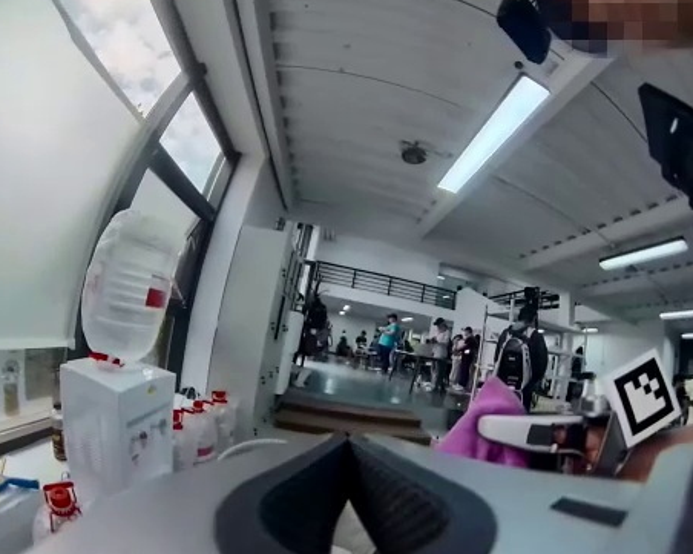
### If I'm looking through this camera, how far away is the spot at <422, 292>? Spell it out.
Four hundred eighteen centimetres

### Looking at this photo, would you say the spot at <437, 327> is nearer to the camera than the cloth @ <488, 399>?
Nope

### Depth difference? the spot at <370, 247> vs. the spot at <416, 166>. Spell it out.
Two hundred one centimetres

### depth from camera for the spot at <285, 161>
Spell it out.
Two hundred forty-six centimetres

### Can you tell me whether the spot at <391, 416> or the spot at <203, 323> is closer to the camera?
The spot at <203, 323>

